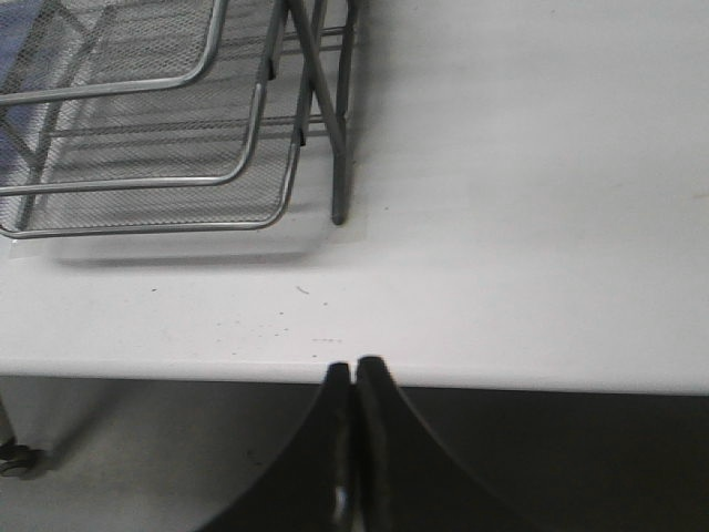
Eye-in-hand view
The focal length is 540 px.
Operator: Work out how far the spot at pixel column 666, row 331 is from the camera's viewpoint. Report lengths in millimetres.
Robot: 320 mm
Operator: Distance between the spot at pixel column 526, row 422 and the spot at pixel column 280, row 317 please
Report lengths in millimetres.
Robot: 734 mm
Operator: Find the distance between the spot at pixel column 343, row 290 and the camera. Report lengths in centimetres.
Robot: 37.8 cm
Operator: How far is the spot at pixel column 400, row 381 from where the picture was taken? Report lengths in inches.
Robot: 13.6 in
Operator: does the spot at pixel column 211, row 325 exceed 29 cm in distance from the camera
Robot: Yes
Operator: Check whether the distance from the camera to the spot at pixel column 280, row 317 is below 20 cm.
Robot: No
